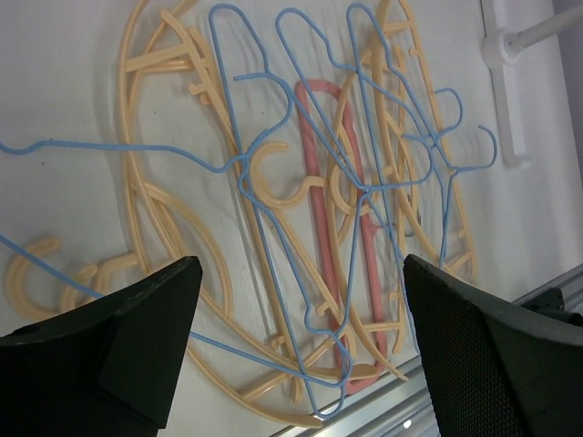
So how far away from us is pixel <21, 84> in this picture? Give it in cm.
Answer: 26.3 cm
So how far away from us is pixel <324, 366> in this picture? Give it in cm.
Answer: 37.2 cm
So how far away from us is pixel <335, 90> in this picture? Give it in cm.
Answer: 39.9 cm
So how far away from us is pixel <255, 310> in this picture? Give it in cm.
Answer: 34.0 cm
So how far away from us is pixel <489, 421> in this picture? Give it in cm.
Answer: 8.0 cm
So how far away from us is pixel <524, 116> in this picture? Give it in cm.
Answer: 59.2 cm
